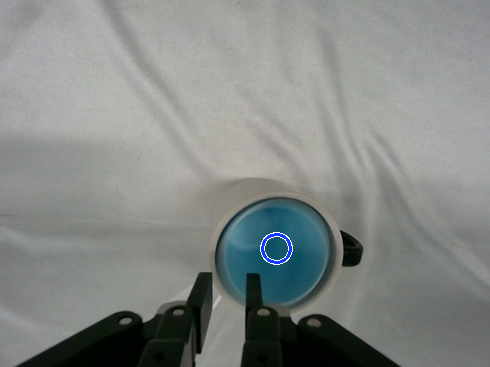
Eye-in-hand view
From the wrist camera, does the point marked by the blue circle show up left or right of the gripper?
right

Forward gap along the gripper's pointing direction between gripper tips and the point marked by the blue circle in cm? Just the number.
9.2

